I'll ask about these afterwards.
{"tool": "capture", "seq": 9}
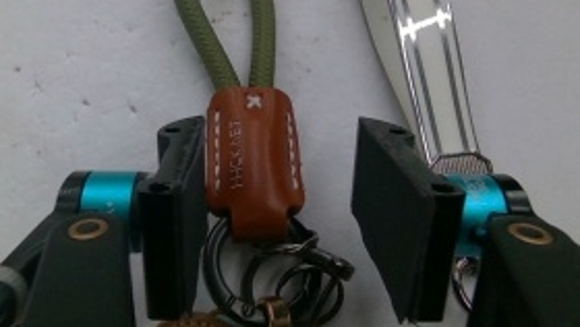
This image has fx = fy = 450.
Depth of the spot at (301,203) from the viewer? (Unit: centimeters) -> 11.0
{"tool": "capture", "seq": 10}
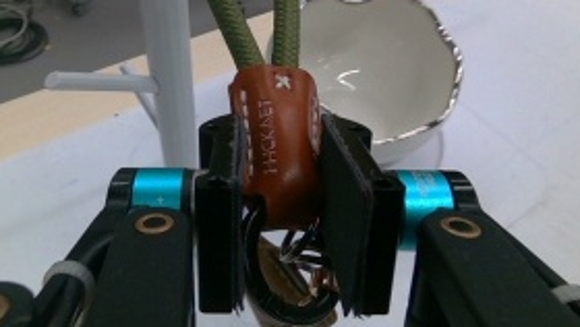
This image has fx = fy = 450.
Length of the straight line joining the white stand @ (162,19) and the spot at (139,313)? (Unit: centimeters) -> 14.2
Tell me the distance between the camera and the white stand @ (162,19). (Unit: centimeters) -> 16.9
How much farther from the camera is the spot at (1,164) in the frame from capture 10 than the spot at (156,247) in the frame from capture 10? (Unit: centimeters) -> 25.4
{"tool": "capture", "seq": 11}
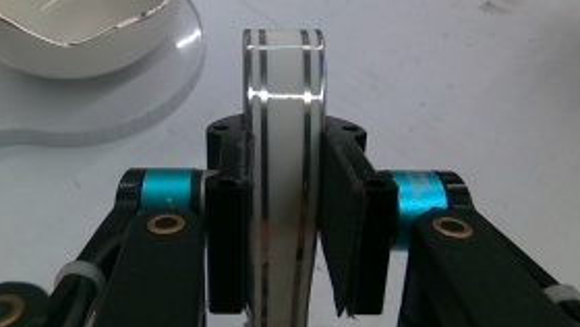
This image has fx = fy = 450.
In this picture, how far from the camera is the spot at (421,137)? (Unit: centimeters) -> 31.4
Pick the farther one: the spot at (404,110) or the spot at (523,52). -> spot at (523,52)
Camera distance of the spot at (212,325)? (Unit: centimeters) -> 22.7
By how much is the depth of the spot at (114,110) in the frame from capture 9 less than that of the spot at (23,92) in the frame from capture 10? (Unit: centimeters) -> 108.1
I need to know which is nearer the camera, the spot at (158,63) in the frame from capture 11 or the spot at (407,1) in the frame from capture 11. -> spot at (158,63) in the frame from capture 11
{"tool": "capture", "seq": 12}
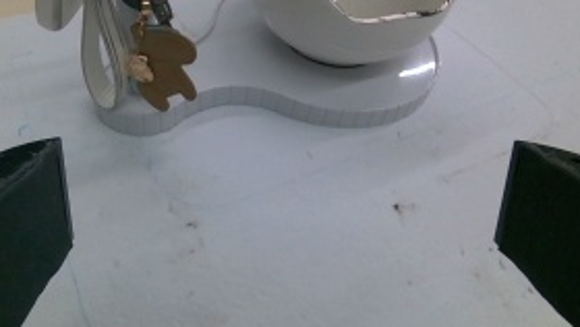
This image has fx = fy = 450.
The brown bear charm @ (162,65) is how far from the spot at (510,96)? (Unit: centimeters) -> 25.9
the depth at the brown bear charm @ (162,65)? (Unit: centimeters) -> 22.3
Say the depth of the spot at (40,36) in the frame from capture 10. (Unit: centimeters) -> 134.5
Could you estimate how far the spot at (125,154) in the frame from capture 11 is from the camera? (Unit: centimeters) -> 26.8
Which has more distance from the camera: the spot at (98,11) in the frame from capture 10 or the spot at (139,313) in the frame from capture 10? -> spot at (98,11) in the frame from capture 10
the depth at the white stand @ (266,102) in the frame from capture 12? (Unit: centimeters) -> 28.8
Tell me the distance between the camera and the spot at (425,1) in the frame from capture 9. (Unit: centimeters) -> 12.0
